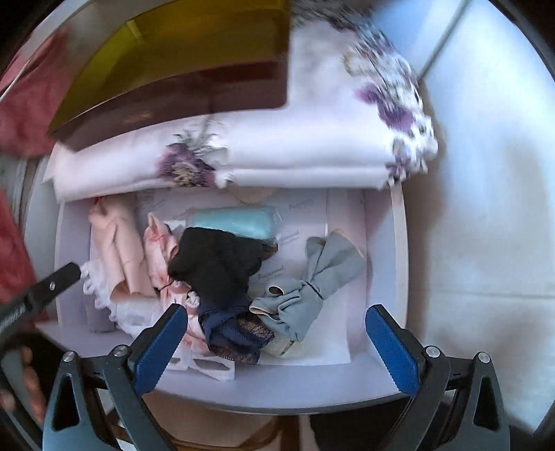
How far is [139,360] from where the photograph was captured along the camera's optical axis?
0.060 metres

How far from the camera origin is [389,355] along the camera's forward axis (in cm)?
7.8

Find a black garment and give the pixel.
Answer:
[215,264]

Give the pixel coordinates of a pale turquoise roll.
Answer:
(236, 222)

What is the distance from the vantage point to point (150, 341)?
7.2cm

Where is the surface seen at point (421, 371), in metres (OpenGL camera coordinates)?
(0.052, -0.047, -0.053)

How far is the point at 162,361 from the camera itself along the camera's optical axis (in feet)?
0.247

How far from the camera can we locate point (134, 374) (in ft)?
0.178

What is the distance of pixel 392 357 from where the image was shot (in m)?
0.075

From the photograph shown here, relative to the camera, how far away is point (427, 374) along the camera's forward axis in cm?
4.9

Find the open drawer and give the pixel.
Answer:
[395,243]

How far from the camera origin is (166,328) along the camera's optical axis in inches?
3.28

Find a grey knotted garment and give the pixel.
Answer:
[312,288]
